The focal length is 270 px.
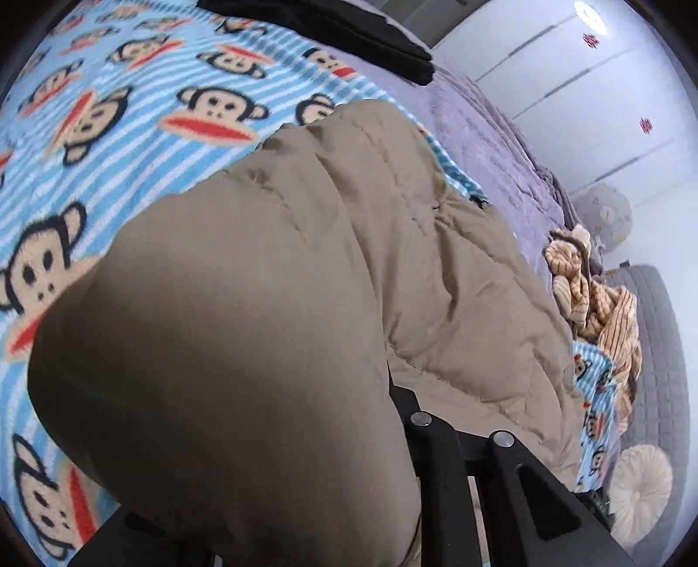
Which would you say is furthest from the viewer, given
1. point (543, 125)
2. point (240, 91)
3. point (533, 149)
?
point (543, 125)

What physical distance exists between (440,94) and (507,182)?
0.259 metres

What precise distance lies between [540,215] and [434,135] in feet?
1.933

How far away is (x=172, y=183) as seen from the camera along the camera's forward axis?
119mm

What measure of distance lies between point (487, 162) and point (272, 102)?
47.4 centimetres

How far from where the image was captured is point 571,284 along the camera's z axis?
1.561 feet

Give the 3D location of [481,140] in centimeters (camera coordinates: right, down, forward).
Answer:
(30.1, -36.5, 49.4)

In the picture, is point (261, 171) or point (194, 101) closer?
point (261, 171)

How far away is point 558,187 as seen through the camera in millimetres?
900

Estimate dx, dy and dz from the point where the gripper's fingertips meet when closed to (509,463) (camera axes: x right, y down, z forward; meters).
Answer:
(0.045, 0.012, -0.075)

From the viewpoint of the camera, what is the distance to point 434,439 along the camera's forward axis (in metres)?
0.065

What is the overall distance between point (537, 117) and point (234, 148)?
83.60 inches

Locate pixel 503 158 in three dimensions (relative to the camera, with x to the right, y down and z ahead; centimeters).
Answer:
(40.9, -37.5, 56.9)

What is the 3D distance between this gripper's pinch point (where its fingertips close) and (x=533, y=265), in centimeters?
52.2

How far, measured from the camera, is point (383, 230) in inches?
5.56

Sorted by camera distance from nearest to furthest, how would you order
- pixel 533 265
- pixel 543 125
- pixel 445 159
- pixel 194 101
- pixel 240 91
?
pixel 194 101
pixel 240 91
pixel 445 159
pixel 533 265
pixel 543 125

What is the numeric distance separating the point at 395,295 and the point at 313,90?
23.1 cm

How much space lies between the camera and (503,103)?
130.0cm

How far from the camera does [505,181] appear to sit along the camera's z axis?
0.519 m

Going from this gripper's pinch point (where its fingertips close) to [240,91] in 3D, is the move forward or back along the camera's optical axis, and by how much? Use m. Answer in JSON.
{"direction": "forward", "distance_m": 0.031}

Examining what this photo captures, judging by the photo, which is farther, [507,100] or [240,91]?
[507,100]

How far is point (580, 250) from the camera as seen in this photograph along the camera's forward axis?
0.515 metres

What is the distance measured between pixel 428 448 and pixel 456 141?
1.558 ft

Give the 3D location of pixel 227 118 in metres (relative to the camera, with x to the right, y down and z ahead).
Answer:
(-0.090, -0.129, 0.147)

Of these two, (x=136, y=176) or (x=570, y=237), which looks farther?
(x=570, y=237)

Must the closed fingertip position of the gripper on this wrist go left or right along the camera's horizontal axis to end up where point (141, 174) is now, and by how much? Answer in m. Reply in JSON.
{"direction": "left", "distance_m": 0.120}

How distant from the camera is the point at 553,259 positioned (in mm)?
512
